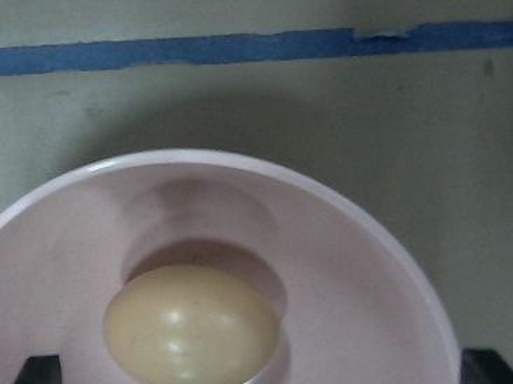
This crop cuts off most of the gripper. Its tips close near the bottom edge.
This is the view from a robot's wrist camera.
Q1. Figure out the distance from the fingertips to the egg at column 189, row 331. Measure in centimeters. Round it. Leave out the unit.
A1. 5

